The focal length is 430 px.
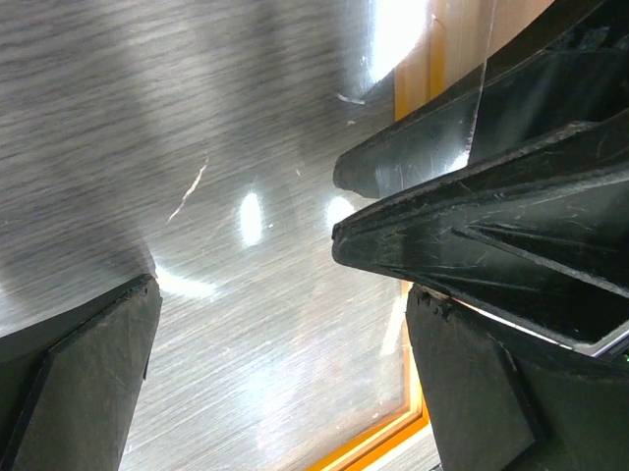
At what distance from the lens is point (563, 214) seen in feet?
0.355

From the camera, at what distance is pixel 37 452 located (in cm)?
7.4

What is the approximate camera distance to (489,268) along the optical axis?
125mm

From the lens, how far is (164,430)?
0.633 feet

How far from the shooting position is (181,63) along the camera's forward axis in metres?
0.119

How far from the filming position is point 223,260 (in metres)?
0.162

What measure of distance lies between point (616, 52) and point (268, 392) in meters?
0.197

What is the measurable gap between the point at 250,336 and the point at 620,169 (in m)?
0.149

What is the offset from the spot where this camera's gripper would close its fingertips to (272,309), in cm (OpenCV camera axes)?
(-0.7, 1.5, 4.1)

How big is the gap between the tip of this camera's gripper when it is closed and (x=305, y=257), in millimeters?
37

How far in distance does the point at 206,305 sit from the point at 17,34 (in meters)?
0.109

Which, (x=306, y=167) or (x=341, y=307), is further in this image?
(x=341, y=307)

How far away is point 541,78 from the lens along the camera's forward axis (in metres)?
0.125

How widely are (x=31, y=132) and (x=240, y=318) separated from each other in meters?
0.107

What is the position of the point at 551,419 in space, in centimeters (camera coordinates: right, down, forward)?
(3.7, 2.9, 6.8)

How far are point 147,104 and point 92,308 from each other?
0.195 ft

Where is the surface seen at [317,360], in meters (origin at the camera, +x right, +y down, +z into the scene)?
(0.001, 0.067, 0.227)

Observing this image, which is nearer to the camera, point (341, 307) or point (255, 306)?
point (255, 306)

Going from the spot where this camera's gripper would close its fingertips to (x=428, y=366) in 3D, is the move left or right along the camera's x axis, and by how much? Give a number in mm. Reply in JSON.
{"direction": "right", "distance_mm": 45}

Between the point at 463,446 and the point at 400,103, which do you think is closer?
the point at 463,446

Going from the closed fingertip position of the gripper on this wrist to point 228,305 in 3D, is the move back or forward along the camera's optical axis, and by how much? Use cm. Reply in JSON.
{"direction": "forward", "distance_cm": 2.6}

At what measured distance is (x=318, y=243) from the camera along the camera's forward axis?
18.4 centimetres

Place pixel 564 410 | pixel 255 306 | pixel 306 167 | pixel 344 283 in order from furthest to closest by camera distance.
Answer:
pixel 344 283 → pixel 255 306 → pixel 306 167 → pixel 564 410

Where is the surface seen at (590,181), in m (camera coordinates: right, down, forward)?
(0.058, -0.011, 0.092)

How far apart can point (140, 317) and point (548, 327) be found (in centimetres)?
12.1

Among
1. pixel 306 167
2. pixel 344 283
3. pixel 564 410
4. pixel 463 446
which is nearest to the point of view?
pixel 564 410

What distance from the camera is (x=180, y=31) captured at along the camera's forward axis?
0.377 feet
